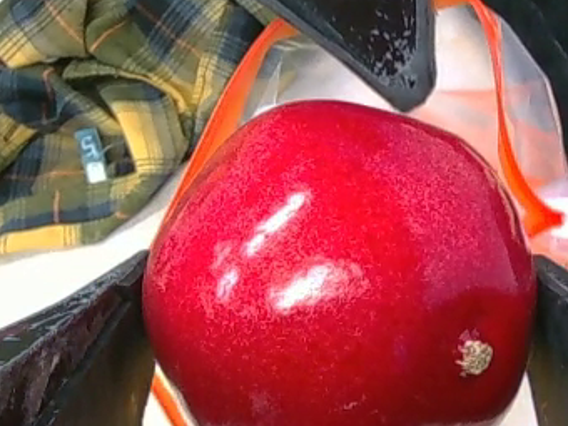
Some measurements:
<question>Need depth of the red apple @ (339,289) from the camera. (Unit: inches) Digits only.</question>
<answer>4.0</answer>
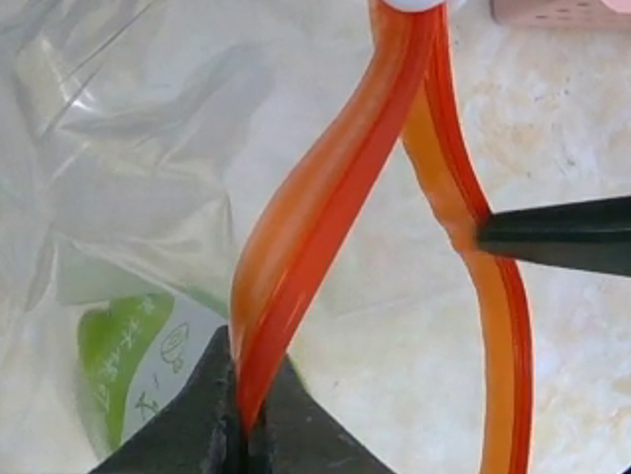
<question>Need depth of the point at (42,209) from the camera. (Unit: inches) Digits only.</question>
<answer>13.4</answer>
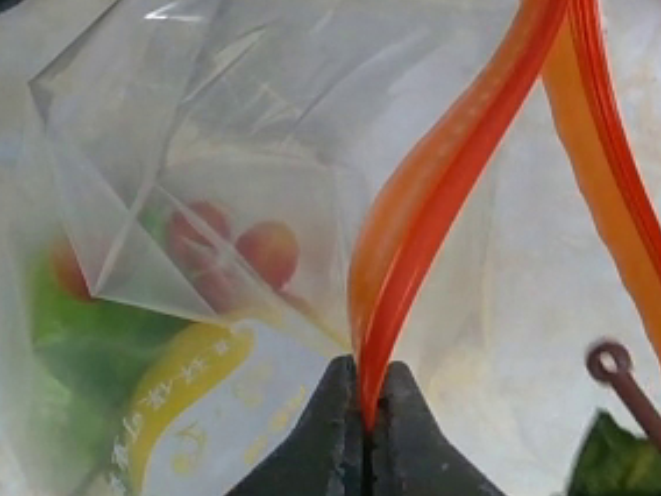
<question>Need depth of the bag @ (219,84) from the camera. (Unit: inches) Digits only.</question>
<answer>14.8</answer>
